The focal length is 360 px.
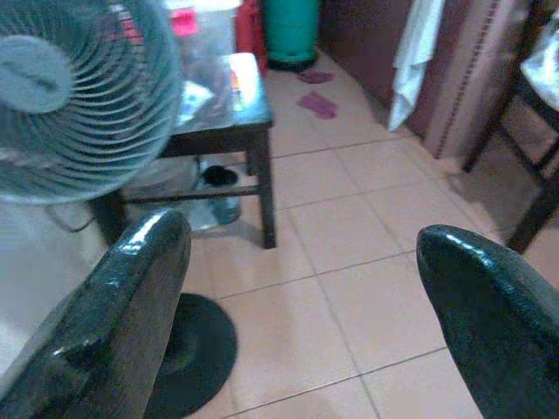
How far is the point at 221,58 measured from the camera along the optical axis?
636 millimetres

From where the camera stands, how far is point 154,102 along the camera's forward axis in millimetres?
337

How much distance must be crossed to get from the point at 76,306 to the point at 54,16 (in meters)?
0.322

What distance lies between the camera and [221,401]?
2.444 feet

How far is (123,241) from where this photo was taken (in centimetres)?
7.6

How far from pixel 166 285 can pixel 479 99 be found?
1354 millimetres

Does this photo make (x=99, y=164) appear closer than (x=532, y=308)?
No

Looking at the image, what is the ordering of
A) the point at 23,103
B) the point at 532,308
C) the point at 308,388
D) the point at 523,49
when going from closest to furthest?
1. the point at 532,308
2. the point at 23,103
3. the point at 308,388
4. the point at 523,49

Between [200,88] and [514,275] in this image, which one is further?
[200,88]

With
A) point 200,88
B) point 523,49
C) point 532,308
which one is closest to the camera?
point 532,308

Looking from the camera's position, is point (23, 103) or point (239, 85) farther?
point (239, 85)

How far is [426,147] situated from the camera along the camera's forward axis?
1.376 metres

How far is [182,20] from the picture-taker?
1.800 feet

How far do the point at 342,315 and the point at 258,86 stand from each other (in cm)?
58.9

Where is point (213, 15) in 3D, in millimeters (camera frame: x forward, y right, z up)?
(566, -112, 310)

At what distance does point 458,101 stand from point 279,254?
79.0cm

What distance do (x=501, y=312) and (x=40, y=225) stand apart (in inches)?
28.77

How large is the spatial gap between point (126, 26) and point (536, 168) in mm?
1035

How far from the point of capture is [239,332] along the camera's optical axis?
0.843 meters

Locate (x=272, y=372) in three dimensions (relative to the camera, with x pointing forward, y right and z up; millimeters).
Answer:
(784, -26, -362)

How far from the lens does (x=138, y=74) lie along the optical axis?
323mm

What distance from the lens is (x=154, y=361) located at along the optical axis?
0.078 meters

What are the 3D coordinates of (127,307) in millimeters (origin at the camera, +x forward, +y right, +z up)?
(62, -27, -17)
